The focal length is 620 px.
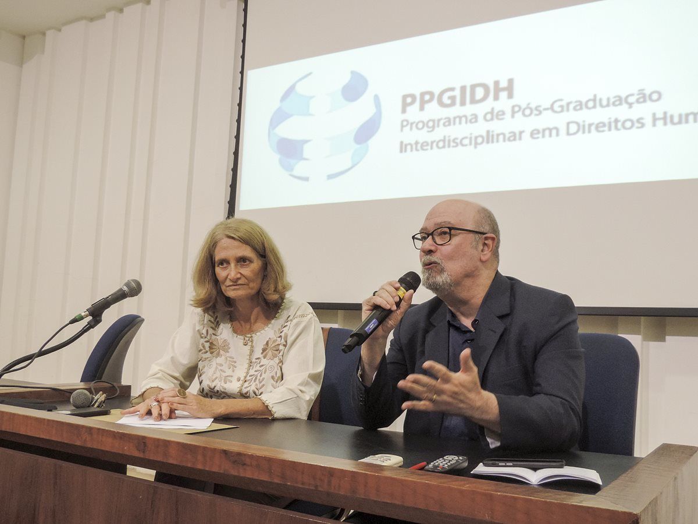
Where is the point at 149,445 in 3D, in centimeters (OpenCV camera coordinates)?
(-39, 36, 122)

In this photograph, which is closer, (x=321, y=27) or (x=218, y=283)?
(x=218, y=283)

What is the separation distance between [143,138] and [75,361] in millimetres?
1702

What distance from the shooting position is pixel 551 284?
2.81m

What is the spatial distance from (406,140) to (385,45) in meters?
0.57

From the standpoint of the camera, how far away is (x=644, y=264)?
8.55ft

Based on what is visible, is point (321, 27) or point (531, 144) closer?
point (531, 144)

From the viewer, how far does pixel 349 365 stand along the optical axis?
7.14 ft

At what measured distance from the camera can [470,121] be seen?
9.86 feet

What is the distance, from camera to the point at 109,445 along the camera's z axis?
4.20 ft

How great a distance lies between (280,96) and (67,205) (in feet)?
6.89

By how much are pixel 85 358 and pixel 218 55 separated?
2342 mm

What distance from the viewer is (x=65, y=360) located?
4.60 metres

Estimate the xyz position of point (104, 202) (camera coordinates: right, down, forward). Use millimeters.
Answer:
(-1786, -436, 4551)

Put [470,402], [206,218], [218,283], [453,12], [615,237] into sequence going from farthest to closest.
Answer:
[206,218]
[453,12]
[615,237]
[218,283]
[470,402]

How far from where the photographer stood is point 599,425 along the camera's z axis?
1637 mm

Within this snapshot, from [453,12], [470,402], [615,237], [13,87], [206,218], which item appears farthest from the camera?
[13,87]

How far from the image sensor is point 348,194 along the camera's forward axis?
11.1ft

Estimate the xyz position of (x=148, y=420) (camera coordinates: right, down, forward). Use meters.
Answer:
(-0.49, 0.39, 1.53)

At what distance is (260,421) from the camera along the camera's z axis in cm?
168

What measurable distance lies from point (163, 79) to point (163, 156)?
55 cm

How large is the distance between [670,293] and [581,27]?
4.05 ft

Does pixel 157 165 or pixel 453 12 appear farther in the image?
pixel 157 165
